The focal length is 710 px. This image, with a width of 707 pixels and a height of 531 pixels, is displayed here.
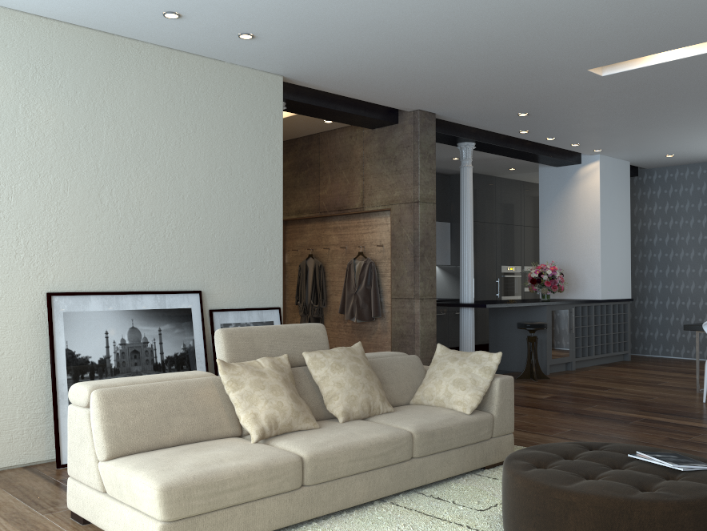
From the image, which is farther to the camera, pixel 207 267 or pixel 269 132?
pixel 269 132

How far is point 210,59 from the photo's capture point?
5.68 meters

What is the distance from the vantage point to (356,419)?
13.8 feet

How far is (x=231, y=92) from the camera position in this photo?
5.81 m

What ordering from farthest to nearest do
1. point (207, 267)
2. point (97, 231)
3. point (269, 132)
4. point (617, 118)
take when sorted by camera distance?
1. point (617, 118)
2. point (269, 132)
3. point (207, 267)
4. point (97, 231)

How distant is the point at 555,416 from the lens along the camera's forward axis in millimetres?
6324

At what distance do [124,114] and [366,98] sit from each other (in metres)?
2.58

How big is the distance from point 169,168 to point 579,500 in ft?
12.6

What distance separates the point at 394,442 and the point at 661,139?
6.84 meters

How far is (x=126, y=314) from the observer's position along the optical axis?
16.8 ft

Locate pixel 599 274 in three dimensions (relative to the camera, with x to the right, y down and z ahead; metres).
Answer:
(3.48, 0.12, 10.04)

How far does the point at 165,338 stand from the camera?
5.28 m

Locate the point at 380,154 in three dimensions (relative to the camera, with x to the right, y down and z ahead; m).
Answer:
(0.29, -1.21, 7.80)

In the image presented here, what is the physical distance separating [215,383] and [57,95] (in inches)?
95.0

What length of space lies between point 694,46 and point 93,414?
517 centimetres

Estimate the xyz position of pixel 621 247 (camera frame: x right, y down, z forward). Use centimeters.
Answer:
(396, -27, 1048)

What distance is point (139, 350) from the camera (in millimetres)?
5128

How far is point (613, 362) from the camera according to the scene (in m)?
10.5

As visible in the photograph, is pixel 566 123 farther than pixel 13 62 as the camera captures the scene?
Yes

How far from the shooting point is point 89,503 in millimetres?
3420

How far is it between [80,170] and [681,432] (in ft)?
16.4

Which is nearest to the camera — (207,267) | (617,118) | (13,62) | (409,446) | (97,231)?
(409,446)

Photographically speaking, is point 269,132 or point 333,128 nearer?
point 269,132
